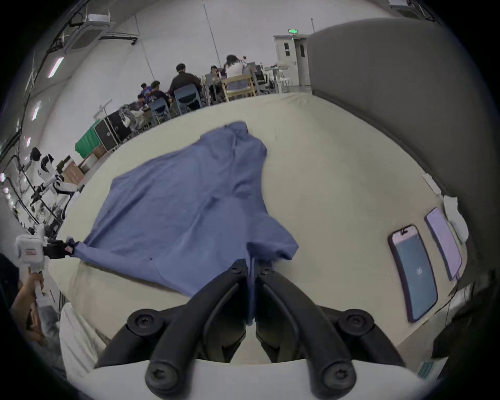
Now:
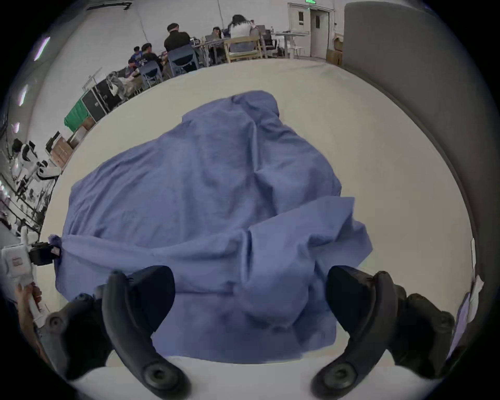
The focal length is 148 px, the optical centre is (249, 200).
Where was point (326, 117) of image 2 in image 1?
[275, 128]
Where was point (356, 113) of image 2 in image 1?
[298, 122]
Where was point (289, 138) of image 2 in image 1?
[251, 139]
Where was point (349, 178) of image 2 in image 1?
[280, 149]
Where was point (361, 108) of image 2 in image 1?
[304, 119]
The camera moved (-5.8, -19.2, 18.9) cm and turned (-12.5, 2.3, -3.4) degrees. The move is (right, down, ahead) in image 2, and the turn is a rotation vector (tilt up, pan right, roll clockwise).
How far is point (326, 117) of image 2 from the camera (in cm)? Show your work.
Same point in image 1: (275, 128)
Lens distortion: too large to triangulate
Depth by eye ≈ 23.9 cm
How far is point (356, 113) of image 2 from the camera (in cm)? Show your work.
Same point in image 1: (298, 122)
Lens distortion: too large to triangulate
Depth by eye ≈ 24.9 cm
